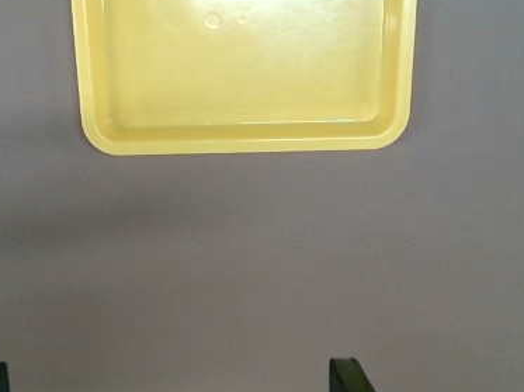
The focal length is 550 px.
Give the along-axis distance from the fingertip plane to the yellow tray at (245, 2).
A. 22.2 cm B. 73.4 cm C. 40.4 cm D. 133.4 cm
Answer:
C
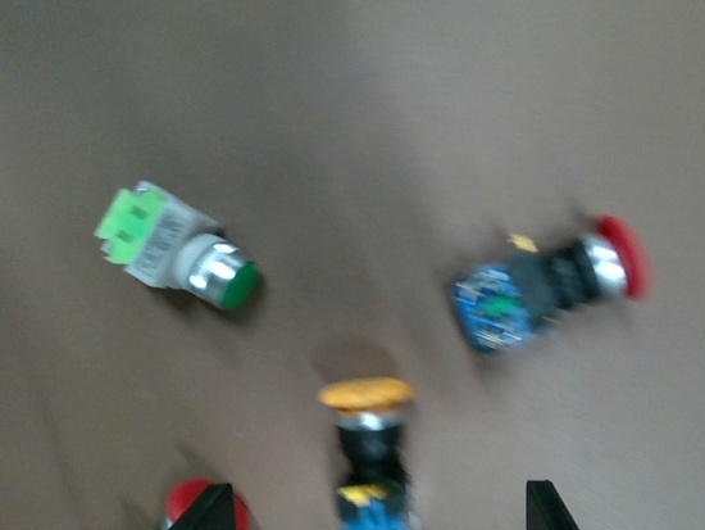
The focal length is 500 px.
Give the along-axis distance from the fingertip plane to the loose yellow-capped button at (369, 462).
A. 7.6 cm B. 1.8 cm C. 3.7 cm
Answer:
C
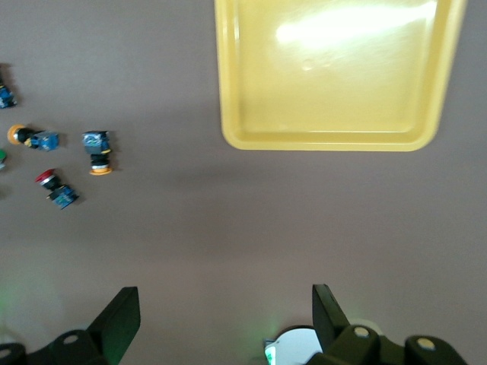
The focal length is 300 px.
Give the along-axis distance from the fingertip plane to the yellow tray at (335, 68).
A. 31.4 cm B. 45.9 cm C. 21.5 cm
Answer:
A
